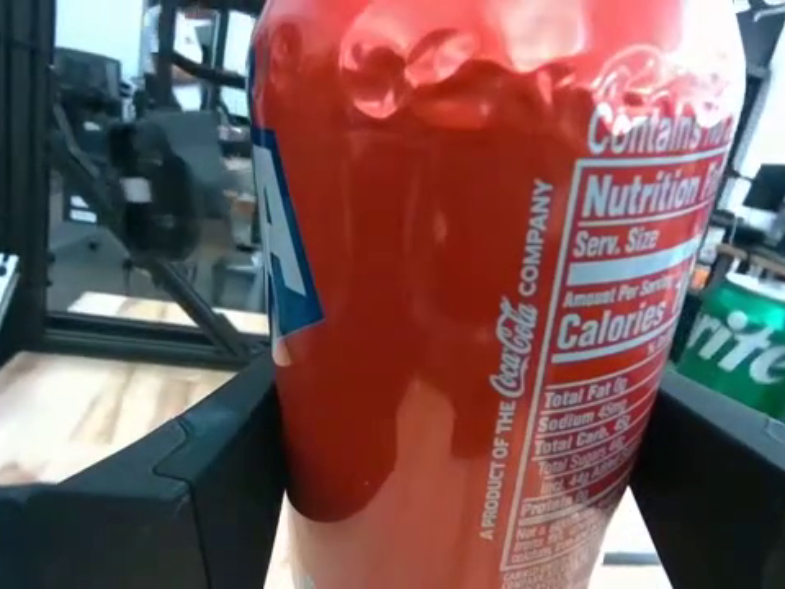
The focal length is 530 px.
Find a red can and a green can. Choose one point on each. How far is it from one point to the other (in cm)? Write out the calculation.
Red can: pixel (494, 133), depth ≈ 5.4 cm
Green can: pixel (753, 341), depth ≈ 31.1 cm
Gap across the image ≈ 19.5 cm
Depth gap = 31.1 - 5.4 = 25.7 cm
Distance = sqrt(gap across the image^2 + depth gap^2) = sqrt(19.5^2 + 25.7^2) = 32.3 cm
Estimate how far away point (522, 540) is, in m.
0.076
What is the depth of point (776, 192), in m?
3.630
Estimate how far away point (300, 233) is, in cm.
6.6
